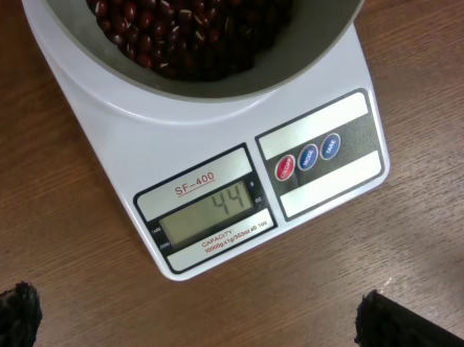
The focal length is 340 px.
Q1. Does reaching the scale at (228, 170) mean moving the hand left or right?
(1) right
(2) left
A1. 1

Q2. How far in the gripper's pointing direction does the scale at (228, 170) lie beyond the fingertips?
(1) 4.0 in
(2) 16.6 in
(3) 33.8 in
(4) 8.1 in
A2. 1

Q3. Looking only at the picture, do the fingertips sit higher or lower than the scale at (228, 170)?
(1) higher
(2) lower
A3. 2

